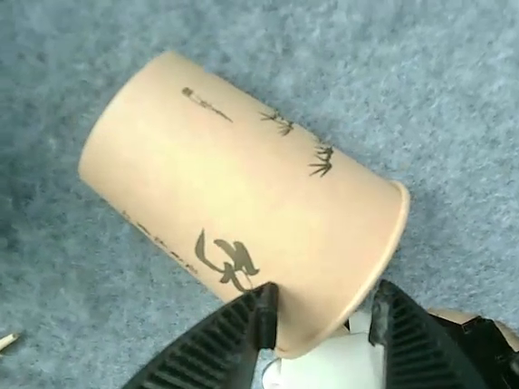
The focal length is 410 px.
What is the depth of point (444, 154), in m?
0.165
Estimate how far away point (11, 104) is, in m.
0.158
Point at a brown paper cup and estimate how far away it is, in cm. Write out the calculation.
Position in the image: (254, 203)
Endpoints: (129, 81), (366, 293)
Apparent size = √((366 − 129)² + (293 − 81)²) = 318 px
Actual size ≈ 10.0 cm
Distance from the camera = focal length × actual size / apparent size = 410 × 10.0 / 318 = 12.9 cm
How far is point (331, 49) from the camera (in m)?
0.147
